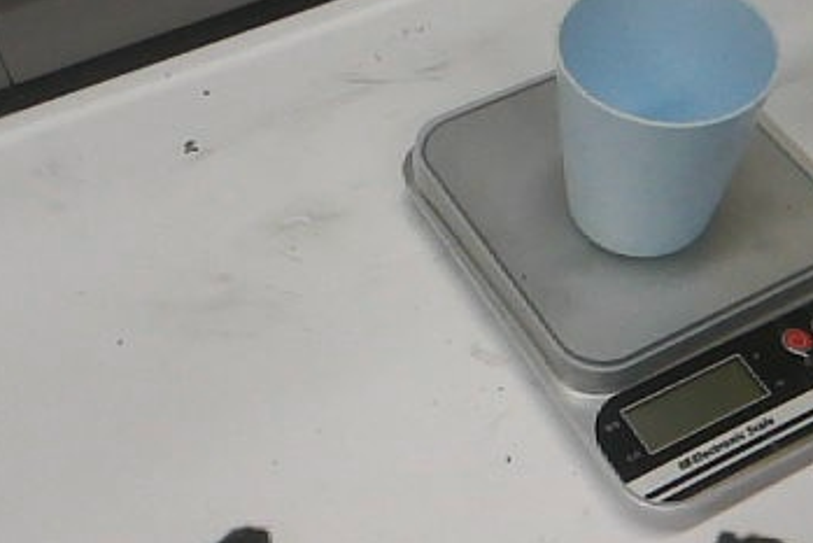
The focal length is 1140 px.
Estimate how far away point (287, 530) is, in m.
0.412
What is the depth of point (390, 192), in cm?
50.8
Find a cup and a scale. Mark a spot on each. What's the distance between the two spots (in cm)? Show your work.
Cup: at (665, 66), depth ≈ 42.3 cm
Scale: at (711, 367), depth ≈ 42.9 cm
Gap across the image ≈ 11.3 cm
Depth gap = 42.9 - 42.3 = 0.6 cm
Total distance = √(gap across the image² + depth gap²) = √(11.3² + 0.6²) = 11.3 cm
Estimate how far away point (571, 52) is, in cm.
39.4
